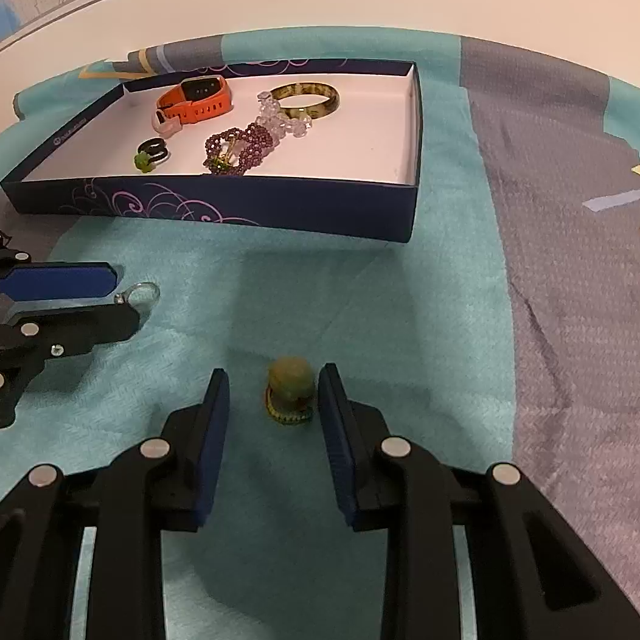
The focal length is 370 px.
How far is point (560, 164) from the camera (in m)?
0.188
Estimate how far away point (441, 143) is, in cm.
21.7
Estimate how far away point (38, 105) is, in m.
0.487
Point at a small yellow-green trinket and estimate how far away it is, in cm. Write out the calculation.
Pixel: (289, 395)
Edges: (285, 423), (295, 356)
Size in pixels = sqrt((295 - 285)^2 + (423 - 356)^2) = 68 px
True size ≈ 2.3 cm
Distance = focal length * true size / size in pixels = 370 * 2.3 / 68 = 12.5 cm
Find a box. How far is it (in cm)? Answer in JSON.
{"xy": [83, 156], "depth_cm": 28.4}
